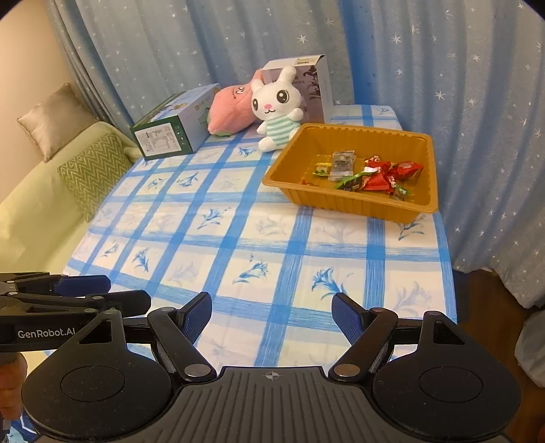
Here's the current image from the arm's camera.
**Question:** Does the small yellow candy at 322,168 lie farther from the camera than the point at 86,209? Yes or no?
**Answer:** no

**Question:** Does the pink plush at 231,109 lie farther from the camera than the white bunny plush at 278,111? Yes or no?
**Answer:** yes

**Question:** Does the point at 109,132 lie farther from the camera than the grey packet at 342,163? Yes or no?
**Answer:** yes

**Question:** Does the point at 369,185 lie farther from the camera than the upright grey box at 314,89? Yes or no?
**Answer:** no

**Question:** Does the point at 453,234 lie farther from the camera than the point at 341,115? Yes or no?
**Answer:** yes

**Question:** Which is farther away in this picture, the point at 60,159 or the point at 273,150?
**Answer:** the point at 60,159

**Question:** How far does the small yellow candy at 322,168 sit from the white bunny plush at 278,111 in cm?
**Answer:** 16.5 cm

